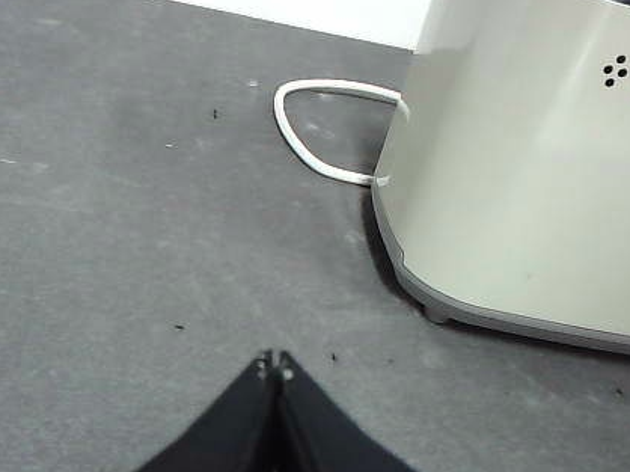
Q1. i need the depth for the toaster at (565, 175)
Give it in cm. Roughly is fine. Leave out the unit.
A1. 30

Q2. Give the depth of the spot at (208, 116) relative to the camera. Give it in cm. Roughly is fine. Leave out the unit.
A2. 51

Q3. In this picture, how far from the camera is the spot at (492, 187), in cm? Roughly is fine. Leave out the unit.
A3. 31

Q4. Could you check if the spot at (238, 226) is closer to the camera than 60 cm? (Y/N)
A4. Y

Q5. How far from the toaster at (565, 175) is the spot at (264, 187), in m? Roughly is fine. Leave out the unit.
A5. 0.20

